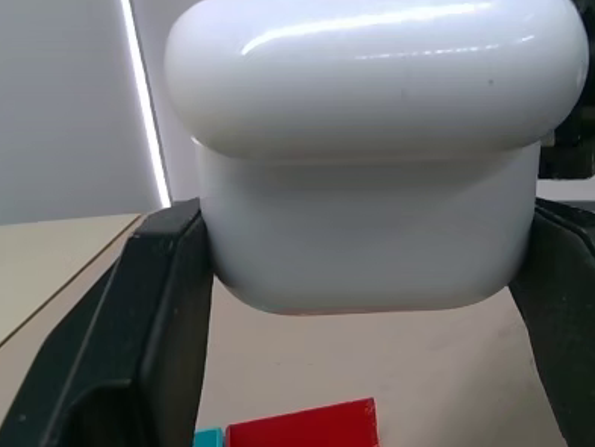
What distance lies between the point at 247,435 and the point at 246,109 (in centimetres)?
24.9

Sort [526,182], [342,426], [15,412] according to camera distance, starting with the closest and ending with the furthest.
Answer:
1. [15,412]
2. [526,182]
3. [342,426]

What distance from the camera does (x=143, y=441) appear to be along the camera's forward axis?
6.4cm

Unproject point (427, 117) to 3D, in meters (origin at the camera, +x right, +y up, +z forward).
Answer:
(0.015, 0.012, 0.069)

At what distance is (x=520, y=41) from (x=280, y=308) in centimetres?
5.1

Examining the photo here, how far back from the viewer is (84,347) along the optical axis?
2.51 inches

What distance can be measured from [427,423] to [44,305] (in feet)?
1.224

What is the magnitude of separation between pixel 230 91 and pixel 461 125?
27 millimetres

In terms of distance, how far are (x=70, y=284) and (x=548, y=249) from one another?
55.4cm

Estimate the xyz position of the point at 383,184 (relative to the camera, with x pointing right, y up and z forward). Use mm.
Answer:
(12, 5, 82)

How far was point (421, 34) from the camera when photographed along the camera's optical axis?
0.221 ft

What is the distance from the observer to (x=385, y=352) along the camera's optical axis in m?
0.383

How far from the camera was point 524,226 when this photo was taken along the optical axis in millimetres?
86

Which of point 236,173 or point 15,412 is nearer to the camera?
point 15,412

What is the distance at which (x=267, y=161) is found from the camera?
0.078 m

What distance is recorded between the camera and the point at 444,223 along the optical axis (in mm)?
84

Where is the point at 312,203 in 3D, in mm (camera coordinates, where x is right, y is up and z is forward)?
(2, 3, 84)

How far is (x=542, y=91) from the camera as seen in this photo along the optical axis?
68 millimetres

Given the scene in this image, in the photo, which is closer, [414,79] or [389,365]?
[414,79]

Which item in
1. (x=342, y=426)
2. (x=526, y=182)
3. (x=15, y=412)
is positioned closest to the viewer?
(x=15, y=412)

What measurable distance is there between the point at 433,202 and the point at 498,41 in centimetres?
2.5

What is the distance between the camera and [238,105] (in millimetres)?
69

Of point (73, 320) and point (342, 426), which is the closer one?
point (73, 320)
